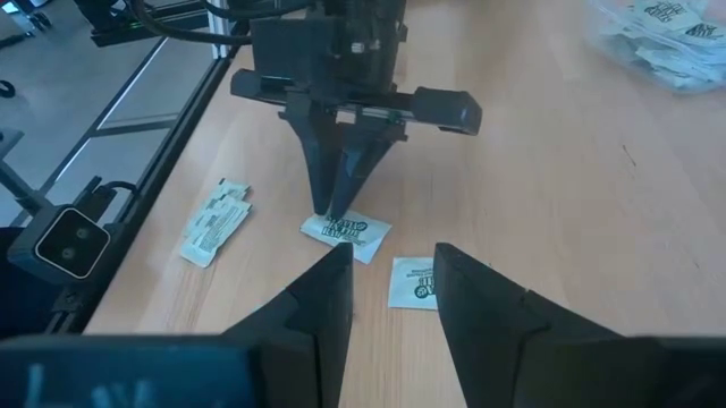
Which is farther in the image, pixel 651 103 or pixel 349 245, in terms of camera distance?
pixel 651 103

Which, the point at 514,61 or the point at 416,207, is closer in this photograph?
the point at 416,207

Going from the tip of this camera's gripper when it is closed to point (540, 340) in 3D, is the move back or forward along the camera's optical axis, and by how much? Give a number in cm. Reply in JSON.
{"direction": "back", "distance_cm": 5.2}

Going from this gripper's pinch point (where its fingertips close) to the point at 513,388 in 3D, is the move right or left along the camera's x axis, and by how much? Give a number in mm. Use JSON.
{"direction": "right", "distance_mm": 17}

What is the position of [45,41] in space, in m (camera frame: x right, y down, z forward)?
(-2.979, -1.534, 3.484)

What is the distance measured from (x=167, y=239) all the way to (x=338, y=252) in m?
0.263

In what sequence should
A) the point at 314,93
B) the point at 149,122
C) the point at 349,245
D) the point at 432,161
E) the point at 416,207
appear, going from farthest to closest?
the point at 149,122, the point at 432,161, the point at 416,207, the point at 314,93, the point at 349,245

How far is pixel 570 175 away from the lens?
264 mm

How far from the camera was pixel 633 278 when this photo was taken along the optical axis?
0.210 meters

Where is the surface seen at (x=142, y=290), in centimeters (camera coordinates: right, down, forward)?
(-16.6, 6.8, 28.1)

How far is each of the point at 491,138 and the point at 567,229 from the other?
0.098 metres

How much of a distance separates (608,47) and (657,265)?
218 millimetres

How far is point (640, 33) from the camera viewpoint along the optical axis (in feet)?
0.969

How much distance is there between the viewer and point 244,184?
0.332 m

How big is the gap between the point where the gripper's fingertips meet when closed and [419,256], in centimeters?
14.2

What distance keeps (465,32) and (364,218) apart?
0.270 metres

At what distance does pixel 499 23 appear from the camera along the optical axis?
16.15 inches

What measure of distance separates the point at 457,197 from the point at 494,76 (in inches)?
6.04

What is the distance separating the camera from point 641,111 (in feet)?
0.937

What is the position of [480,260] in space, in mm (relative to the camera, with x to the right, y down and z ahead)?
(78, 37, 238)

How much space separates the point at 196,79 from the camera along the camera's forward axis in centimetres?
233.8

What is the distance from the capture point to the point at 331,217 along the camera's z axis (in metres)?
0.273

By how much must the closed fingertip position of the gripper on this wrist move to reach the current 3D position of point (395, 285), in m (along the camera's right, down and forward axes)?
(0.013, 0.035, 0.129)

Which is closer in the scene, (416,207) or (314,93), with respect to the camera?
(314,93)

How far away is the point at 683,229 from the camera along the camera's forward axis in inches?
8.72

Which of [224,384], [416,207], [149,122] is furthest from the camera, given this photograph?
[149,122]

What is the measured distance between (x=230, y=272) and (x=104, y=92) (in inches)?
114.66
